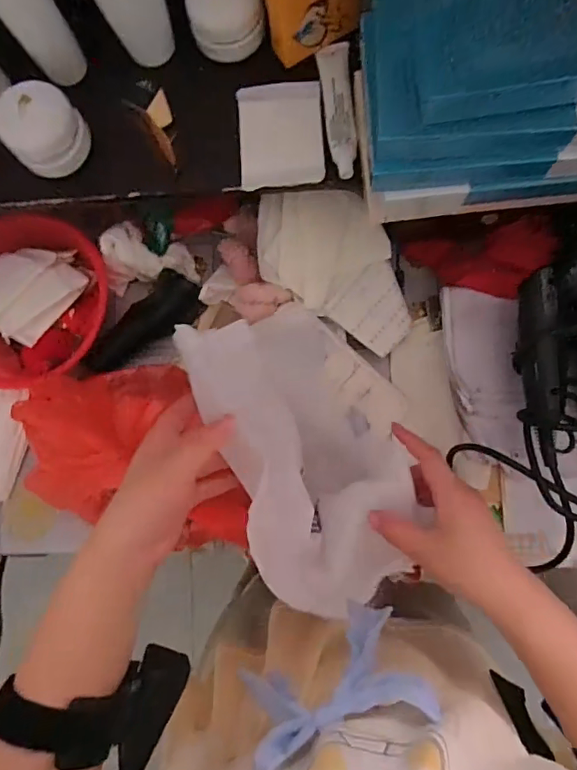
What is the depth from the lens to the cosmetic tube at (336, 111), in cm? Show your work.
Edges: (331, 44), (343, 180)
True size parallel to the image plane ~ 11.3 cm
Size in pixels = sqrt((343 - 331)**2 + (180 - 44)**2) = 137 px
Focal length ~ 490 px
Distance = focal length * true size / size in pixels = 490 * 11.3 / 137 = 40.4 cm
